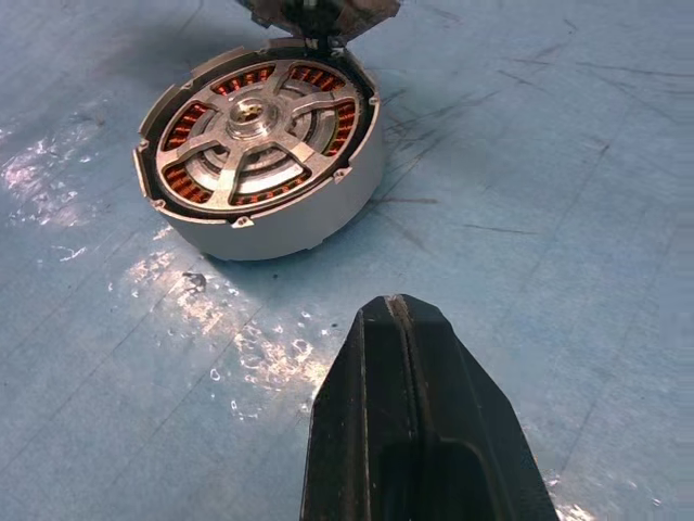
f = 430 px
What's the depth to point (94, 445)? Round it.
0.14 metres.
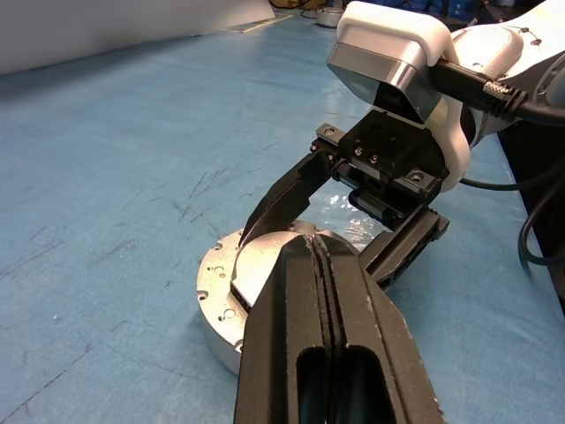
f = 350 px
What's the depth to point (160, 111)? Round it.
0.44 metres.
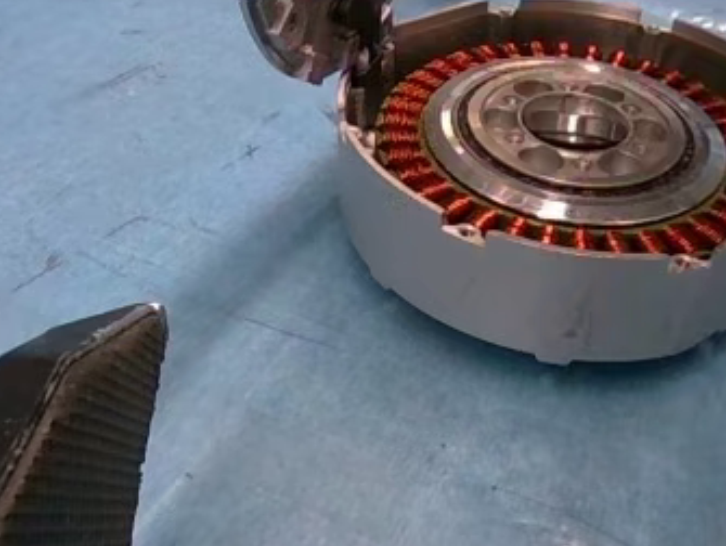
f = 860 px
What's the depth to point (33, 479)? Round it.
0.07 metres.
